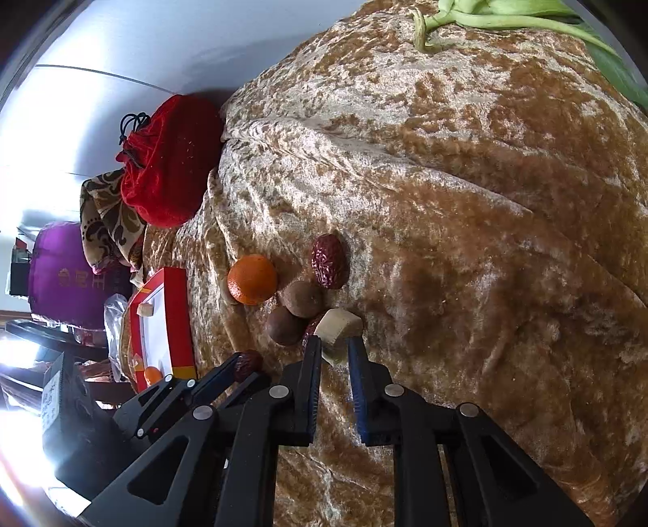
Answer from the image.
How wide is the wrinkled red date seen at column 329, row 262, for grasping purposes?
1.9 centimeters
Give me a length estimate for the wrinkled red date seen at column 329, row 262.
3.0 centimeters
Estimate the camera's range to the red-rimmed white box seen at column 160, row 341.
30.6 centimeters
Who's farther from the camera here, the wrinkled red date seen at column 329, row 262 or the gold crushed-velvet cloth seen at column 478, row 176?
The wrinkled red date
